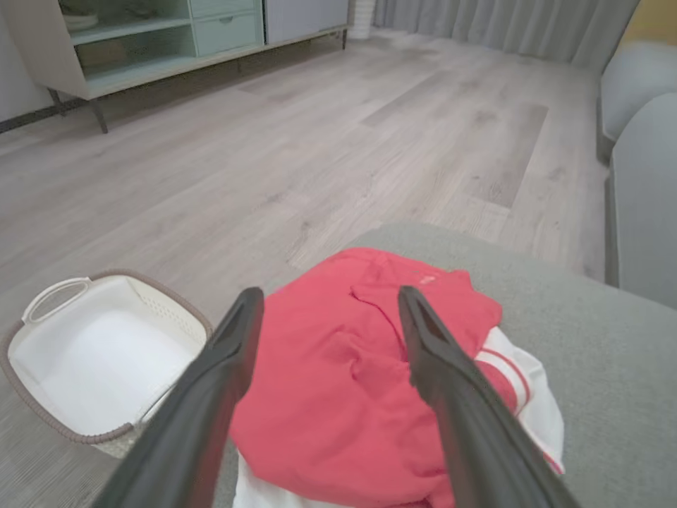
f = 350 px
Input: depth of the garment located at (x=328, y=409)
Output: About 0.203 m.
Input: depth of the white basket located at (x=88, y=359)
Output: About 0.532 m.
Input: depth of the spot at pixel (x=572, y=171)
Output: About 1.351 m.
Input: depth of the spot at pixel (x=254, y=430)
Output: About 0.196 m.
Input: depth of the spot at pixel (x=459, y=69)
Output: About 2.327 m.
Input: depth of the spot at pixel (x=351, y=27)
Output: About 2.672 m.
